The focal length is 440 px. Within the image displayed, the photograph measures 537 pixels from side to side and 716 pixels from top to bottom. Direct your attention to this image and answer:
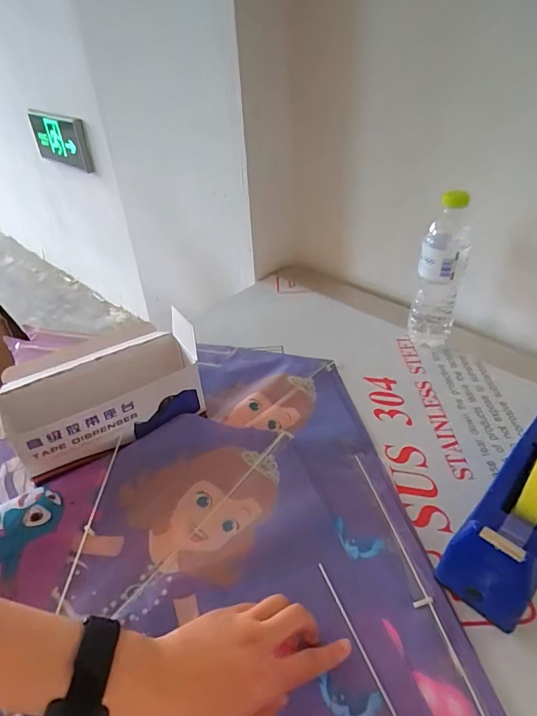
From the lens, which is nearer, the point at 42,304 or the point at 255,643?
the point at 255,643

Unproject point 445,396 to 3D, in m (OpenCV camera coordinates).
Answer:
(0.240, 0.052, 0.592)

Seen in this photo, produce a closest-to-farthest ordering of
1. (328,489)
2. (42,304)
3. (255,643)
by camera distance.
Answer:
(255,643) < (328,489) < (42,304)

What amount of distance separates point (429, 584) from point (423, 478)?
0.404 feet

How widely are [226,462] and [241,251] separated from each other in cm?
134.9

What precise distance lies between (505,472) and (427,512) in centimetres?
10.0

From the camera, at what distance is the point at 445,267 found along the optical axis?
58.1cm

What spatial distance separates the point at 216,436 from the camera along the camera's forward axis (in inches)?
20.83

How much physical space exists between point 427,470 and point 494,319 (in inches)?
11.43

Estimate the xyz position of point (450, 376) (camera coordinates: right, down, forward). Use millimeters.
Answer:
(259, 26, 620)

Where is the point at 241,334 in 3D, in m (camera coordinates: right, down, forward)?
(-0.054, -0.047, 0.866)

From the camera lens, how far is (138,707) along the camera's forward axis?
0.872 ft

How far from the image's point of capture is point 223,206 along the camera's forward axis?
57.58 inches

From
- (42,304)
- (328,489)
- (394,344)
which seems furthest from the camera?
(42,304)

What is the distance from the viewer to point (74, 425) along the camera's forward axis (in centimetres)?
45.9

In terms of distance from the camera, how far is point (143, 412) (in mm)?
501

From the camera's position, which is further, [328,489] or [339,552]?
[328,489]

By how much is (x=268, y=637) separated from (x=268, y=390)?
326 millimetres

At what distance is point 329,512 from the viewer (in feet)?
1.520

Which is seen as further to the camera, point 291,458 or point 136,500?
point 291,458

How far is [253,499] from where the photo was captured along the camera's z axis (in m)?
0.479

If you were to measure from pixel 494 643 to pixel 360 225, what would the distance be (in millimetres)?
1029

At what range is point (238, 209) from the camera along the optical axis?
147.2cm
